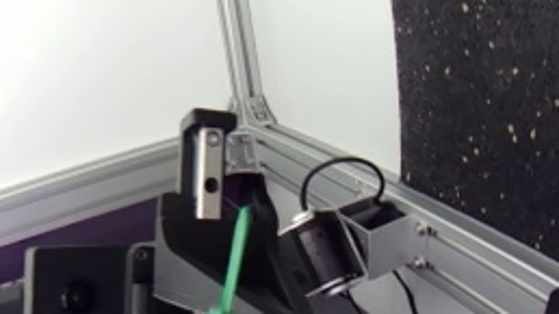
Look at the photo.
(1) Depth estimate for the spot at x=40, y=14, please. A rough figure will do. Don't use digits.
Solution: Sixty-five centimetres
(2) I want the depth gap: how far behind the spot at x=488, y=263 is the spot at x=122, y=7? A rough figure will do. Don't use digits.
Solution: Thirty centimetres
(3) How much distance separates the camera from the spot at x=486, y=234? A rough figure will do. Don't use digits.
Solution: Forty-two centimetres
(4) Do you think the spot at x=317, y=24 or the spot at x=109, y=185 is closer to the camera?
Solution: The spot at x=317, y=24
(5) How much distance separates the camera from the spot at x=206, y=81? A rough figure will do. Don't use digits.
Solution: Eighty centimetres
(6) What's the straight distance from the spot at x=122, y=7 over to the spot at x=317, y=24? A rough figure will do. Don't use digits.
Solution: Thirty-one centimetres
